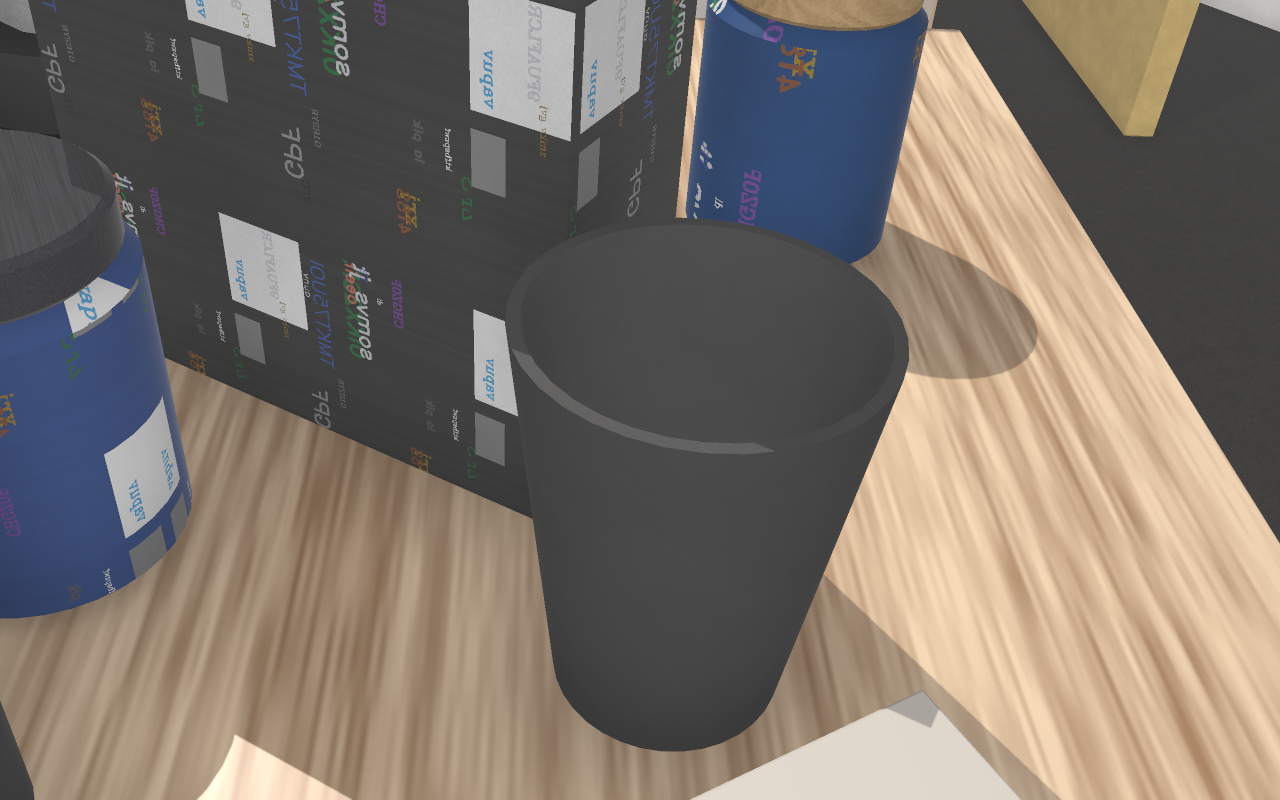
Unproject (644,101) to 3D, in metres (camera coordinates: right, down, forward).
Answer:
(0.001, -0.073, 0.312)

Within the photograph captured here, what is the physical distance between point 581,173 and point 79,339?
11.8cm

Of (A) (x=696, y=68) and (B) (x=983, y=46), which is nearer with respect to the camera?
(A) (x=696, y=68)

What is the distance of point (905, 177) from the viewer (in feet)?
1.769

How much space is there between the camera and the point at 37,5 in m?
0.346

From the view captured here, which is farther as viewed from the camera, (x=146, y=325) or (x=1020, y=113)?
(x=1020, y=113)

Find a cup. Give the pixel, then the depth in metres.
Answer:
(683,523), 0.243 metres

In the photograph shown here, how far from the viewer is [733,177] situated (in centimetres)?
45.1

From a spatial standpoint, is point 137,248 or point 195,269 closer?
point 137,248

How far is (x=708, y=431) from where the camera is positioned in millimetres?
320

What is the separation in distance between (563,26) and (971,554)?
0.191 metres

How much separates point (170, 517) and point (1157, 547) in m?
0.277

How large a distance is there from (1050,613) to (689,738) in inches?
4.46

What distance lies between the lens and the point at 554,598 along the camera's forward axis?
0.288 meters

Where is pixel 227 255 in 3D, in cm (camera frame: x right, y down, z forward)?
(-11.8, -4.1, 36.4)

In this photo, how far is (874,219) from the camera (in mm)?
466

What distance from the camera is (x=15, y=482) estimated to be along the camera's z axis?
289 millimetres

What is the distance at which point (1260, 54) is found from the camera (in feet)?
10.181
